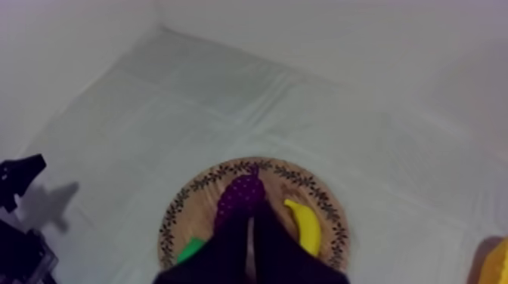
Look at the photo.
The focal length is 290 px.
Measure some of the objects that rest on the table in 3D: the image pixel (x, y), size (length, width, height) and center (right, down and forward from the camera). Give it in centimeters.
- yellow object: [308, 223]; [10.7, 3.9, 4.0]; [8.2, 13.6, 45.3] cm

